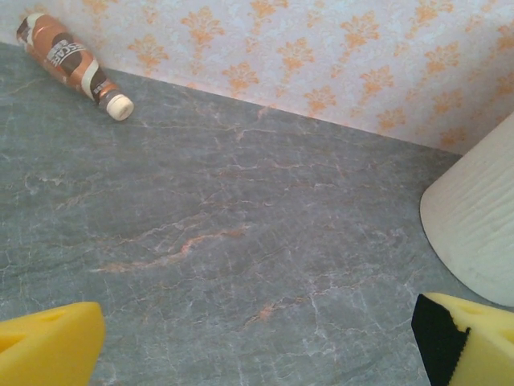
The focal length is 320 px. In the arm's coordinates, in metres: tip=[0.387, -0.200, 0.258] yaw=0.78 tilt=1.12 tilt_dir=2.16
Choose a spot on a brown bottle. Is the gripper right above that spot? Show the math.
Brown bottle: pixel (71, 63)
Where the gripper would land: (165, 385)
Gap right in the picture ≈ -0.176 m
Gap up in the picture ≈ 0.339 m
Picture right, in the arm's axes = (cos(yaw), sin(yaw)) = (cos(0.78), sin(0.78)) = (0.711, 0.703)
Picture up, in the arm's axes = (-sin(yaw), cos(yaw)) = (-0.703, 0.711)
Move = gap right × picture right + gap up × picture up = -0.176 × (0.711, 0.703) + 0.339 × (-0.703, 0.711) = (-0.363, 0.117) m
New position = tip + move = (0.387, -0.200) + (-0.363, 0.117) = (0.024, -0.083) m
Length of the move = √((-0.363)² + 0.117²) = 0.381 m
Lined up (within 0.02 m)? 0.381 ≥ 0.02, so no
